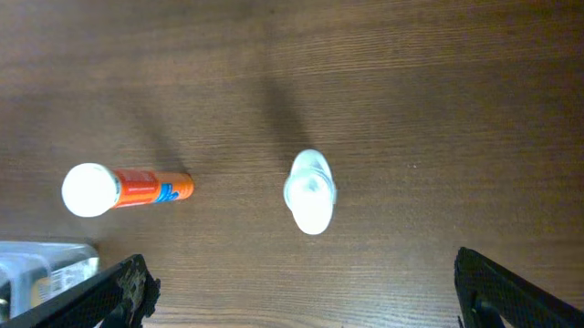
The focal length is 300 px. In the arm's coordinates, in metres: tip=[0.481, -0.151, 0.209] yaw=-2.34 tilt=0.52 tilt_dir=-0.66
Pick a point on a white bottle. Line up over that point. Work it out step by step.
White bottle: pixel (308, 187)
Going straight down, the gripper lands at: (303, 213)
Error right in the image ≈ 0.006 m
Error up in the image ≈ 0.027 m
Image right, in the arm's axes = (cos(yaw), sin(yaw)) = (cos(-2.34), sin(-2.34)) = (-0.696, -0.718)
Image up, in the arm's axes = (-sin(yaw), cos(yaw)) = (0.718, -0.696)
Move = error right · image right + error up · image up = 0.006 · (-0.696, -0.718) + 0.027 · (0.718, -0.696) = (0.015, -0.023) m
Goal = tip + move = (0.481, -0.151) + (0.015, -0.023) = (0.496, -0.174) m
Length of the move = √(0.015² + (-0.023)²) = 0.027 m
Lined up already (within 0.02 m)? 0.027 ≥ 0.02, so no
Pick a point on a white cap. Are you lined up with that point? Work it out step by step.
White cap: pixel (89, 190)
Going straight down, the gripper lands at: (303, 213)
Error right in the image ≈ -0.133 m
Error up in the image ≈ 0.024 m
Image right, in the arm's axes = (cos(yaw), sin(yaw)) = (cos(-2.34), sin(-2.34)) = (-0.696, -0.718)
Image up, in the arm's axes = (-sin(yaw), cos(yaw)) = (0.718, -0.696)
Move = error right · image right + error up · image up = -0.133 · (-0.696, -0.718) + 0.024 · (0.718, -0.696) = (0.110, 0.079) m
Goal = tip + move = (0.481, -0.151) + (0.110, 0.079) = (0.591, -0.072) m
Length of the move = √(0.110² + 0.079²) = 0.135 m
Lined up (within 0.02 m)? 0.135 ≥ 0.02, so no
